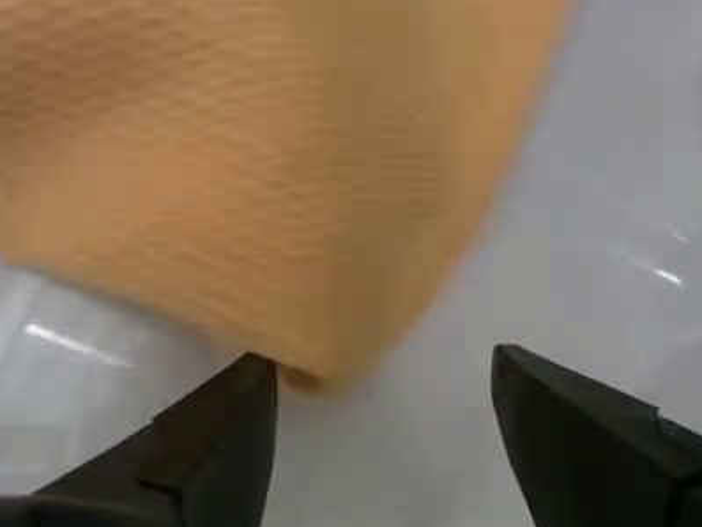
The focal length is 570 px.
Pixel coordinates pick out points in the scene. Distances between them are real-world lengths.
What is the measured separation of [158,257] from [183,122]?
27 millimetres

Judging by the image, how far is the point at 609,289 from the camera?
166mm

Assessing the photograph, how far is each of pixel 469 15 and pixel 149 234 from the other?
107 mm

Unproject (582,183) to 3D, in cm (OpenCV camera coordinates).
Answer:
(6.8, -2.3, 17.1)

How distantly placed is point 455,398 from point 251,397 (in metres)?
0.08

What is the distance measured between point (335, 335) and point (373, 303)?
0.049 feet

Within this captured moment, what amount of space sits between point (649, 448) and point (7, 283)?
0.12 m

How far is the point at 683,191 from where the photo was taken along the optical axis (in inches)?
7.12

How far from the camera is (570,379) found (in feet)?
0.29

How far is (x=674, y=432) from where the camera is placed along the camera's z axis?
7.0cm

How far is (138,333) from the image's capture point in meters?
0.13

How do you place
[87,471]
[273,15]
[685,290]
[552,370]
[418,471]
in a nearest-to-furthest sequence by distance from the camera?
1. [87,471]
2. [552,370]
3. [273,15]
4. [418,471]
5. [685,290]

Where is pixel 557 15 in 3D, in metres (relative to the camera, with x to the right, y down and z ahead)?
(0.063, -0.076, 0.179)

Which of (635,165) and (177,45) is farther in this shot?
(635,165)

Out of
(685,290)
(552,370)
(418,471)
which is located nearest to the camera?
(552,370)

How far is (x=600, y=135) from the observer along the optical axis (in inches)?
6.93

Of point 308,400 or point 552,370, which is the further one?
point 308,400

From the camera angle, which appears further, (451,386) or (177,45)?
(451,386)

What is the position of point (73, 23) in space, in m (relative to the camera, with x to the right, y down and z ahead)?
(-0.050, -0.043, 0.101)

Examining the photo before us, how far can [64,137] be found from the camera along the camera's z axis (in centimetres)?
11.1

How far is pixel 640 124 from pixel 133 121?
15.1 cm

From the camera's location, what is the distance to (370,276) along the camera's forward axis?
0.429 feet

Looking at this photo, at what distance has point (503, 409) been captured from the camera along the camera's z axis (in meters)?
0.10
